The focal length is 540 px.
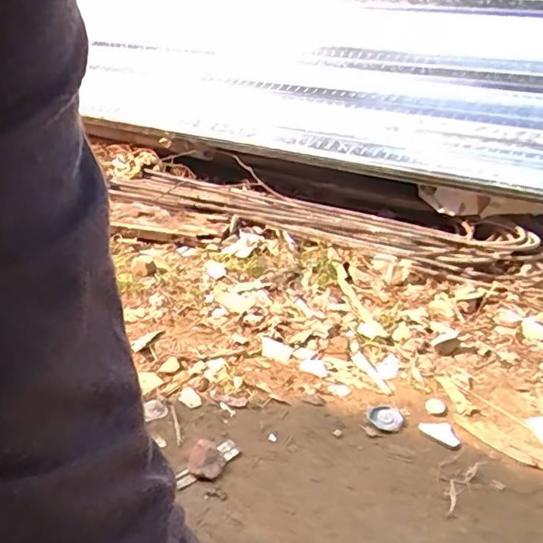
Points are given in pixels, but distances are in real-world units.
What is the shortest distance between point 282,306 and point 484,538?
0.578 metres

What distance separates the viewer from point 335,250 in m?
1.344

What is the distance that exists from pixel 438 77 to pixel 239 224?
1020mm

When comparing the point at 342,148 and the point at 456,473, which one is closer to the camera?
the point at 456,473

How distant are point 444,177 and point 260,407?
81.9cm

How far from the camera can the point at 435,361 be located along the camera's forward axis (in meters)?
1.047

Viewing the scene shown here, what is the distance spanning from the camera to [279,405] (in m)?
0.907

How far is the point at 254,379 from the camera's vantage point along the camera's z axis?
0.961 meters

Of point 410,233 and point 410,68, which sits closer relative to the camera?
point 410,233

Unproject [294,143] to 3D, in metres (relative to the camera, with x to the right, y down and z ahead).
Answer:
(0.068, -0.371, 1.548)

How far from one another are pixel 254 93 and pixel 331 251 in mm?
833

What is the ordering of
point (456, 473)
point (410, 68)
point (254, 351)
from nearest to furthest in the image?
point (456, 473), point (254, 351), point (410, 68)

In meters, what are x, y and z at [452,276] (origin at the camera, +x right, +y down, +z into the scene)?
(0.438, 0.013, 1.307)

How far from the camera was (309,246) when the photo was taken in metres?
1.378

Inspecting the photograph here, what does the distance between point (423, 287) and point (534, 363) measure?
0.305 m

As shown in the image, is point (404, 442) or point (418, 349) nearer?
point (404, 442)

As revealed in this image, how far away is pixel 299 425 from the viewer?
86.3 centimetres

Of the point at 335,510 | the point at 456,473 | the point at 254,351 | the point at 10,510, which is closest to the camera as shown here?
the point at 10,510

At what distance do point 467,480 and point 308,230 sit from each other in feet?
2.488

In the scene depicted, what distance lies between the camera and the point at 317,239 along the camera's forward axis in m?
1.375

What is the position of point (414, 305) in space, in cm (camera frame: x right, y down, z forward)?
(32.2, 7.6, 121.2)

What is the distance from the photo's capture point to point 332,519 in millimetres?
702

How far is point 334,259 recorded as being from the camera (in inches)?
51.83
